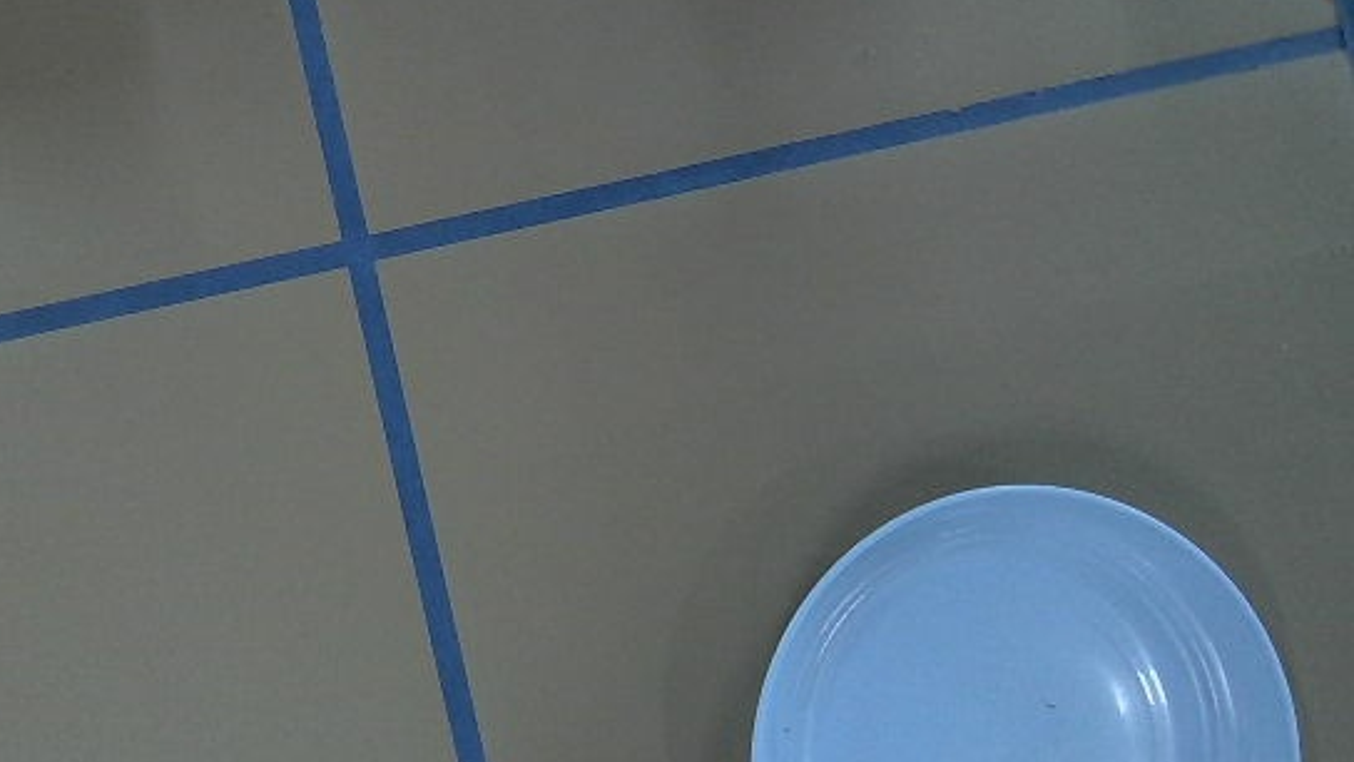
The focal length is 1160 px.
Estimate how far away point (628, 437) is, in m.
0.43
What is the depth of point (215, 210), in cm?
42.7
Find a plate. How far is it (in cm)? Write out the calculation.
Location: (1024, 743)
Endpoints: (757, 723), (1295, 723)
Span in pixels = 1295 − 757 = 538 px
Real span ≈ 19.6 cm
Distance = focal length × real span / span in pixels = 1160 × 19.6 / 538 = 42.3 cm
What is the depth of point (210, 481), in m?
0.42
